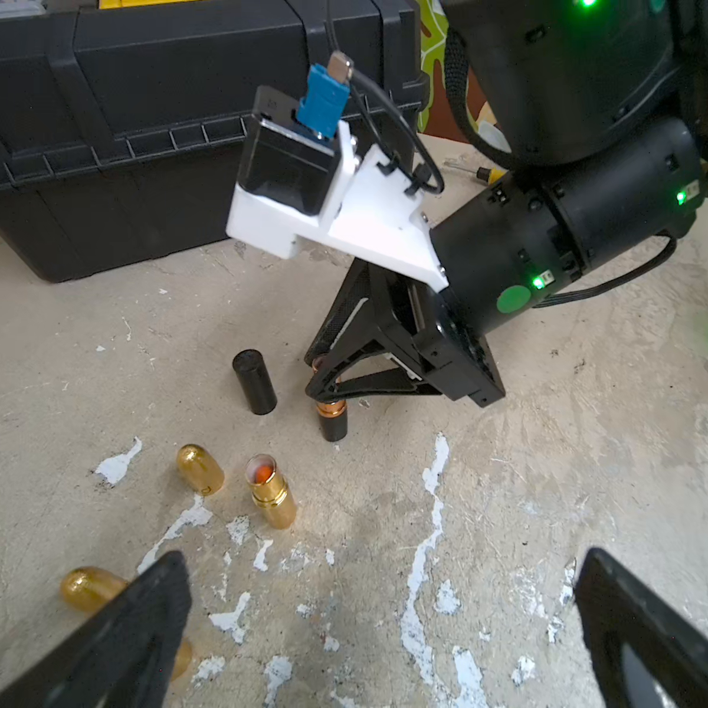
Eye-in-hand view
What advance is still needed to bring the fingertips level with the black toolbox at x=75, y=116? Give it in m. -> about 0.272m
Which side would I find the small black cylinder at x=248, y=364 on relative to my fingers, left or right? -> left
Gripper-to-black toolbox alignment offset, please. Give it in m. -> 0.231m left; 0.098m up
How far must the end effector move forward until its tips are level with the small black cylinder at x=248, y=364? Give it in m. -> about 0.165m
